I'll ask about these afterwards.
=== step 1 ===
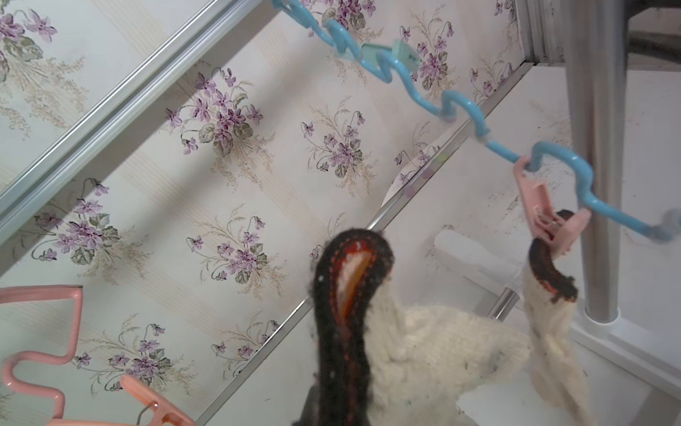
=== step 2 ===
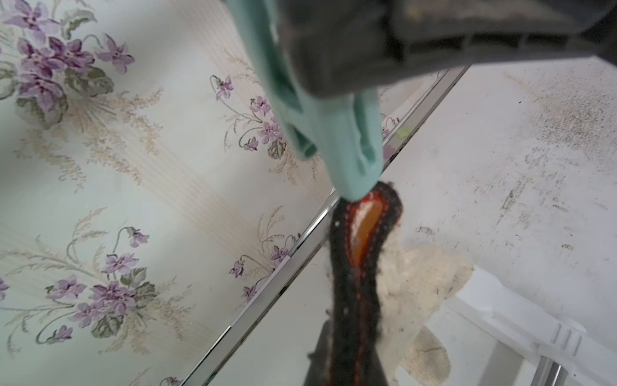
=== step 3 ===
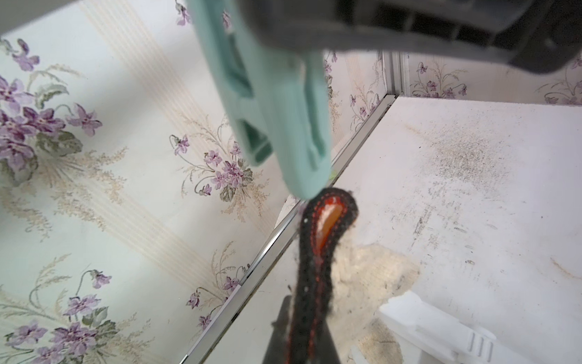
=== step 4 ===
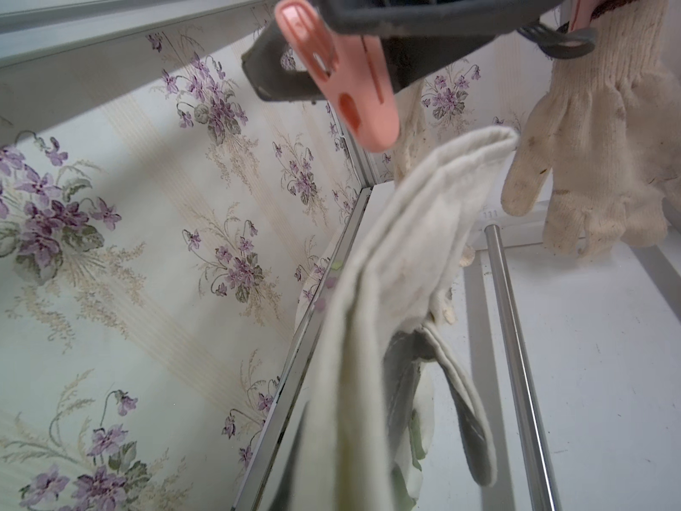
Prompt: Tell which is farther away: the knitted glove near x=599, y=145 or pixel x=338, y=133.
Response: pixel x=338, y=133

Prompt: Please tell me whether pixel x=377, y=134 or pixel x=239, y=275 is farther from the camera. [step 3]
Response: pixel x=377, y=134

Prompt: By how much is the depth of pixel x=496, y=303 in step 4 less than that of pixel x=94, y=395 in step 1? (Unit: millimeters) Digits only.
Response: 109

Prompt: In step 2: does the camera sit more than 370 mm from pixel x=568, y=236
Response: no

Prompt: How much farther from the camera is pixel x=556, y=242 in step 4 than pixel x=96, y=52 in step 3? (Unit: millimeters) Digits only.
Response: 93

